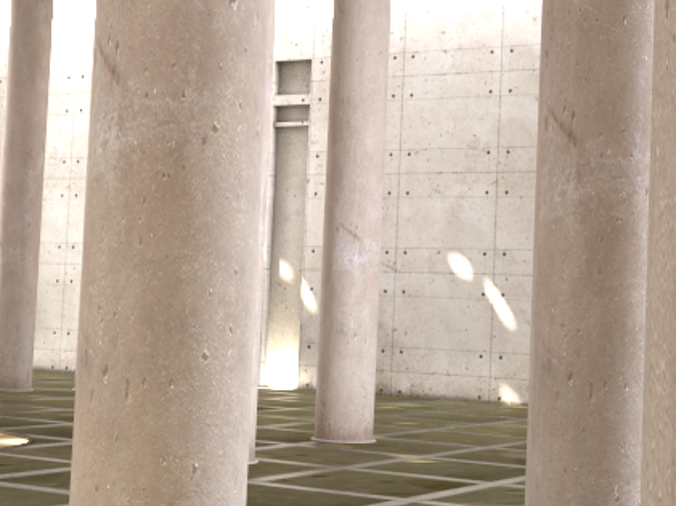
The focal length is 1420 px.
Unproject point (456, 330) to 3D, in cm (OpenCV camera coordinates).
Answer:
(248, 160, 2959)

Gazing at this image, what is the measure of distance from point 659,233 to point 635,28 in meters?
6.17

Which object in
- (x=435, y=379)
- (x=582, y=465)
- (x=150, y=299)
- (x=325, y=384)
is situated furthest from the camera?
(x=435, y=379)

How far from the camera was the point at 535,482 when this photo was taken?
7.90 meters

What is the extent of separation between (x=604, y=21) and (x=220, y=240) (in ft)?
8.98

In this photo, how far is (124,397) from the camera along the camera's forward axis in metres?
6.25

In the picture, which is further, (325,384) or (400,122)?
(400,122)

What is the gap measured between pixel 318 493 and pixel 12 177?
1540cm

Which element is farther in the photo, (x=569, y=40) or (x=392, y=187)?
(x=392, y=187)

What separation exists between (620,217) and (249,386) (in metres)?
2.40

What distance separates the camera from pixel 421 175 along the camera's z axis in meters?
30.2

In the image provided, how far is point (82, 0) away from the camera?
3559cm

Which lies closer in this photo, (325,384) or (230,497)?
(230,497)

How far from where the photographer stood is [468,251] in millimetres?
29564

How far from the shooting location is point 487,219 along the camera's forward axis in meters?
29.4

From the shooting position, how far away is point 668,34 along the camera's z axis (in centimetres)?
184

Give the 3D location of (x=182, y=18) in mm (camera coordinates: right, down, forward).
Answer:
(-686, -1036, 6301)

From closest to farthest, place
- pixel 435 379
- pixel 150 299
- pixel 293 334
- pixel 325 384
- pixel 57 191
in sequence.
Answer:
pixel 150 299, pixel 325 384, pixel 435 379, pixel 293 334, pixel 57 191

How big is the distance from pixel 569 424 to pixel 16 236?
68.5 ft

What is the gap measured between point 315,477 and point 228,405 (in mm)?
8698

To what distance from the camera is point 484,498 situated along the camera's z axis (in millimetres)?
13696

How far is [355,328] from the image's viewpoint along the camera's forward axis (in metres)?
19.1

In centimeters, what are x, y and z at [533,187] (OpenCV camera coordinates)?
(399, -134, 2885)
